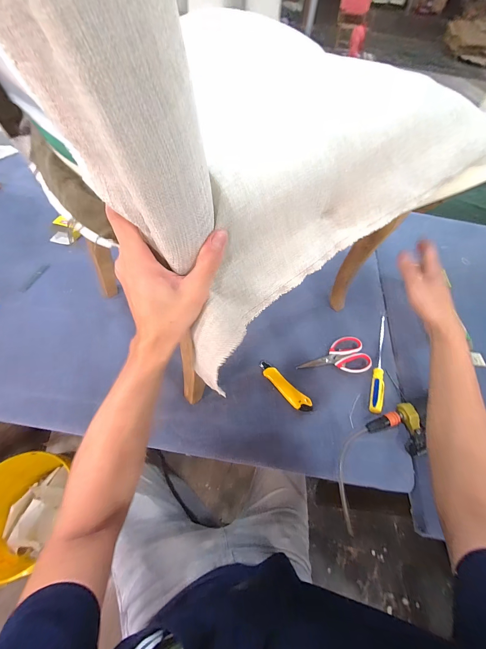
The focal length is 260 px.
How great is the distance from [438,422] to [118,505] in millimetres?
444

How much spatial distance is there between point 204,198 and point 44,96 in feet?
0.35

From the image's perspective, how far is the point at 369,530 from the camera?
1.13 metres

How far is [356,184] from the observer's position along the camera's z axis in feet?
1.07

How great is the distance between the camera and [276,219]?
281mm

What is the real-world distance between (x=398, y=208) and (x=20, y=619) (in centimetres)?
59.2

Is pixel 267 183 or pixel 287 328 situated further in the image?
pixel 287 328

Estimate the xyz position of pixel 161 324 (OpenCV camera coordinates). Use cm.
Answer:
(-7.9, 0.0, 25.8)

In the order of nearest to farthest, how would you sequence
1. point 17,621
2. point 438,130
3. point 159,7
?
point 159,7 → point 17,621 → point 438,130

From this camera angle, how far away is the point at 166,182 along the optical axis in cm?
18.2

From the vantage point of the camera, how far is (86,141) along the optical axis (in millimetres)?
169

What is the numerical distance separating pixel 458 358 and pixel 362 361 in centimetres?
32.1

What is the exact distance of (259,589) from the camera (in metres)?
0.42

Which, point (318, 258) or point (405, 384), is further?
point (405, 384)

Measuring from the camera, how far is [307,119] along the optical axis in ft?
1.03

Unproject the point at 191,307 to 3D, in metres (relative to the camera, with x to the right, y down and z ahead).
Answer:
(-0.050, -0.016, 0.258)

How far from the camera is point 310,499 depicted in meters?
1.16

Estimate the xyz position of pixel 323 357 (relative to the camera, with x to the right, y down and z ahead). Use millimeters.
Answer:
(212, 87, 694)

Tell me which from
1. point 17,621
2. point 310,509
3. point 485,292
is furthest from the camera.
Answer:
point 310,509

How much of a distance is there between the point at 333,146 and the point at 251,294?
18.7 centimetres

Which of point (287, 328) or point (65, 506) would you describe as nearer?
point (65, 506)

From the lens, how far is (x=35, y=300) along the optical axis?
692mm

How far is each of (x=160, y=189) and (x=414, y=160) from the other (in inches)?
13.41
